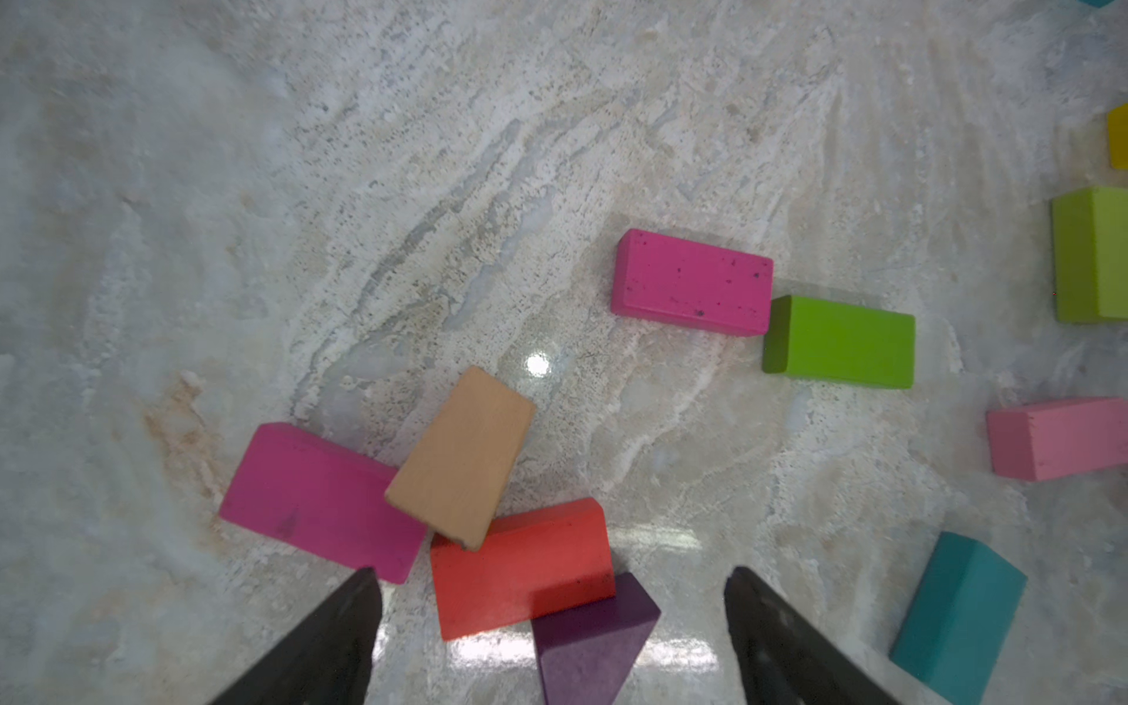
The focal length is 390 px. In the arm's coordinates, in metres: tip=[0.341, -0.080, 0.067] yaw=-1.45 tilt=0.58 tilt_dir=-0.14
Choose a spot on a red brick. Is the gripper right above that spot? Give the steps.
Red brick: pixel (521, 567)
Spot straight below the gripper: (535, 526)
Error right in the picture ~ -0.005 m
Error up in the picture ~ -0.014 m
Picture right, in the arm's axes = (cos(yaw), sin(yaw)) = (cos(-1.45), sin(-1.45)) = (0.121, -0.993)
Picture up, in the arm's axes = (-sin(yaw), cos(yaw)) = (0.993, 0.121)
Move = error right * picture right + error up * picture up = -0.005 * (0.121, -0.993) + (-0.014) * (0.993, 0.121) = (-0.015, 0.003) m
New position = tip + move = (0.341, -0.080) + (-0.015, 0.003) = (0.326, -0.077) m
Length of the move = sqrt((-0.015)**2 + 0.003**2) = 0.015 m
Lined up (within 0.02 m)? 0.015 < 0.02, so yes
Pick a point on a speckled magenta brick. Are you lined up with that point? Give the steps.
Speckled magenta brick: pixel (692, 283)
Spot straight below the gripper: (535, 526)
Error right in the picture ~ 0.059 m
Error up in the picture ~ 0.080 m
Picture right, in the arm's axes = (cos(yaw), sin(yaw)) = (cos(-1.45), sin(-1.45)) = (0.121, -0.993)
Picture up, in the arm's axes = (-sin(yaw), cos(yaw)) = (0.993, 0.121)
Move = error right * picture right + error up * picture up = 0.059 * (0.121, -0.993) + 0.080 * (0.993, 0.121) = (0.087, -0.049) m
New position = tip + move = (0.341, -0.080) + (0.087, -0.049) = (0.428, -0.129) m
Length of the move = sqrt(0.087**2 + (-0.049)**2) = 0.100 m
Lined up (within 0.02 m)? 0.100 >= 0.02, so no
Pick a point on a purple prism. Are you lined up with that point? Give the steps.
Purple prism: pixel (595, 646)
Spot straight below the gripper: (535, 526)
Error right in the picture ~ 0.018 m
Error up in the picture ~ -0.033 m
Picture right, in the arm's axes = (cos(yaw), sin(yaw)) = (cos(-1.45), sin(-1.45)) = (0.121, -0.993)
Picture up, in the arm's axes = (-sin(yaw), cos(yaw)) = (0.993, 0.121)
Move = error right * picture right + error up * picture up = 0.018 * (0.121, -0.993) + (-0.033) * (0.993, 0.121) = (-0.031, -0.022) m
New position = tip + move = (0.341, -0.080) + (-0.031, -0.022) = (0.310, -0.102) m
Length of the move = sqrt((-0.031)**2 + (-0.022)**2) = 0.038 m
Lined up (within 0.02 m)? 0.038 >= 0.02, so no
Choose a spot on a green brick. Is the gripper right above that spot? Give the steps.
Green brick: pixel (839, 342)
Spot straight below the gripper: (535, 526)
Error right in the picture ~ 0.122 m
Error up in the picture ~ 0.061 m
Picture right, in the arm's axes = (cos(yaw), sin(yaw)) = (cos(-1.45), sin(-1.45)) = (0.121, -0.993)
Picture up, in the arm's axes = (-sin(yaw), cos(yaw)) = (0.993, 0.121)
Move = error right * picture right + error up * picture up = 0.122 * (0.121, -0.993) + 0.061 * (0.993, 0.121) = (0.075, -0.114) m
New position = tip + move = (0.341, -0.080) + (0.075, -0.114) = (0.416, -0.194) m
Length of the move = sqrt(0.075**2 + (-0.114)**2) = 0.136 m
Lined up (within 0.02 m)? 0.136 >= 0.02, so no
